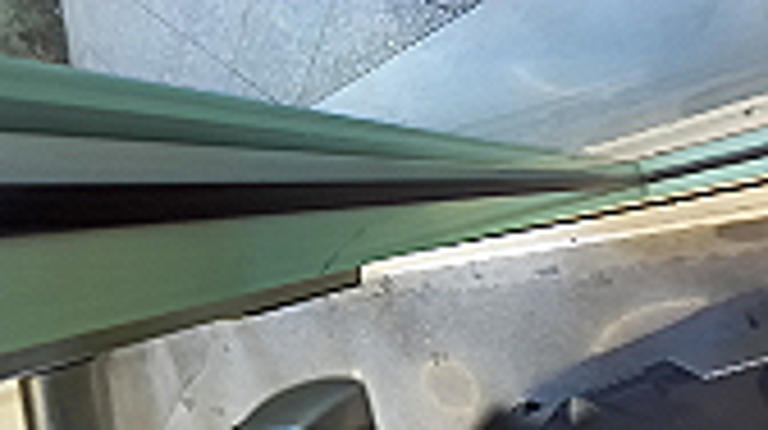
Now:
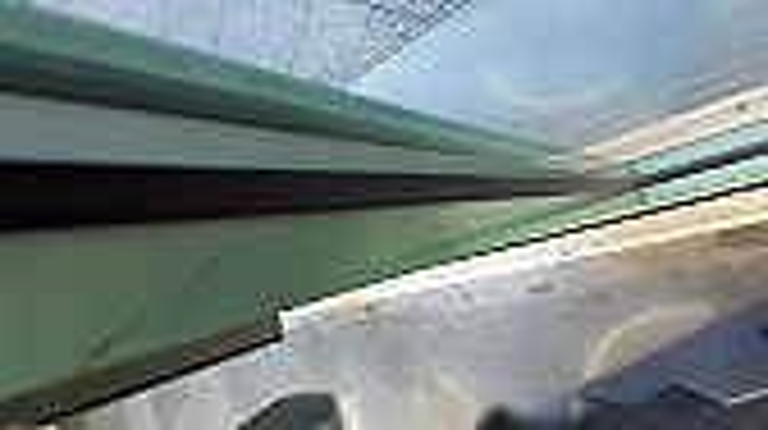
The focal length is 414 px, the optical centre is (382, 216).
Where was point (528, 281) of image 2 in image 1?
[535, 263]
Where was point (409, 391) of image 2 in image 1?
[418, 359]
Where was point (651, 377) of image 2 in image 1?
[643, 355]
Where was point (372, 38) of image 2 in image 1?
[399, 24]
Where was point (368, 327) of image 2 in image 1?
[382, 299]
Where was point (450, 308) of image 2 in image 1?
[460, 285]
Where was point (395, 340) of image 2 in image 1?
[407, 313]
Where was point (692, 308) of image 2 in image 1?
[687, 295]
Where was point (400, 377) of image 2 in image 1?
[410, 347]
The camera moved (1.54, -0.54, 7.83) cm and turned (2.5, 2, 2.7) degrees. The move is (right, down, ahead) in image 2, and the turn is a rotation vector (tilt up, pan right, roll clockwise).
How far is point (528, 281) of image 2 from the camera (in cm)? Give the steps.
In image 1: (535, 263)
Lens distortion: small
Corrected for the turn = (535, 263) rotated by (-2.5, -2, -2.7) degrees = (522, 274)
Shift in y = 274 - 281 = -7 px, too small to triangulate
Depth by eye: about 97.1 cm
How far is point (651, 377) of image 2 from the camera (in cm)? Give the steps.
In image 1: (643, 355)
Lens distortion: small
Corrected for the turn = (643, 355) rotated by (-2.5, -2, -2.7) degrees = (634, 360)
Shift in x = 634 - 651 = -17 px
Pixels from centre = 634 - 382 = 252 px
Depth = (focal length * move right - pixels from centre * move ahead) / shift = (414 * 1.54 - 252 * 7.83) / (-17) = (637.56 - 1973.16) / (-17) = -1335.6 / (-17) = 78.6 cm
